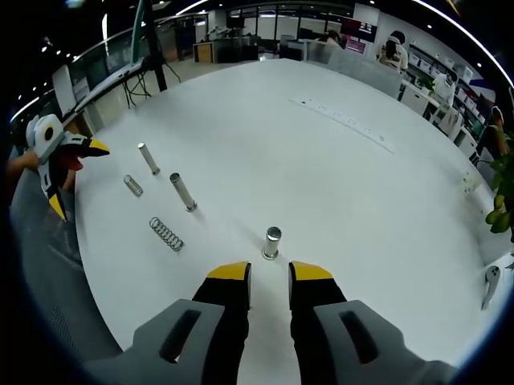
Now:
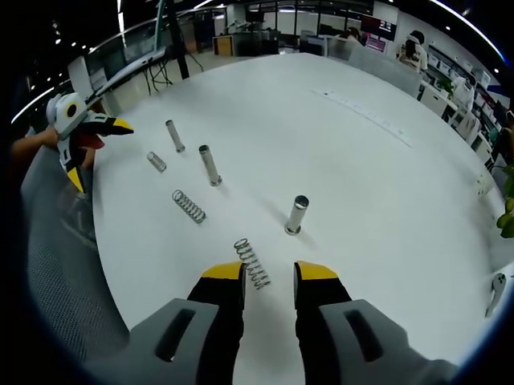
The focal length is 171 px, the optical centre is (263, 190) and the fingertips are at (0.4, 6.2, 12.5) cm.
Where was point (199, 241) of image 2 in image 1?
[178, 267]
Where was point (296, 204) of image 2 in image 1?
[269, 236]
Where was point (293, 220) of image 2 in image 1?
[269, 247]
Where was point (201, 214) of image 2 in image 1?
[179, 242]
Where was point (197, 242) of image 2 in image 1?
[177, 268]
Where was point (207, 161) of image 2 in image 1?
[180, 189]
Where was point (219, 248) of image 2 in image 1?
[198, 273]
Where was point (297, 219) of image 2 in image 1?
[273, 246]
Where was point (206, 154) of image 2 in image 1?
[177, 182]
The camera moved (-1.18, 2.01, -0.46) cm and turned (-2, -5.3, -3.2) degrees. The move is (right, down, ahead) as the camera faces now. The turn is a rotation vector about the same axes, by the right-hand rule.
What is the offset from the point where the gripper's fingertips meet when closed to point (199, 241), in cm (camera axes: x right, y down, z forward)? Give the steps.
In image 1: (178, 267)
Lens distortion: too large to triangulate
Depth ≈ 17.0 cm
Right of the camera ≈ -6.9 cm
Down from the camera ≈ 5.5 cm
From the fingertips = (right, down, depth) − fingertips = (-6.9, 5.5, 17.0) − (0.4, 6.2, 12.5) = (-7.3, -0.7, 4.5) cm
Between the fingers? no
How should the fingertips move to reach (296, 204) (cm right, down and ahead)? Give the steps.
In image 1: (269, 236)
Lens distortion: small
With the camera's turn undone = (269, 236) rotated by (2, 5.3, 3.2) degrees = (282, 231)
Disparity in y = 231 − 204 = 27 px
Pixels from centre = 231 − 190 = 41 px
Depth = (focal length × move down − pixels from centre × move ahead) ÷ disparity = (171 × 2.01 − 41 × (-0.46)) ÷ 27 = (343.71 − (-18.86)) ÷ 27 = 362.57 ÷ 27 = 13.4 cm
Right of the camera = (x − centre x) × depth ÷ focal length = (296 − 263) × 13.4 ÷ 171 = 2.6 cm
Down from the camera = (y − centre y) × depth ÷ focal length = (204 − 190) × 13.4 ÷ 171 = 1.1 cm
From the fingertips = (right, down, depth) − fingertips = (2.6, 1.1, 13.4) − (0.4, 6.2, 12.5) = (2.2, -5.1, 0.9) cm
Between the fingers? no
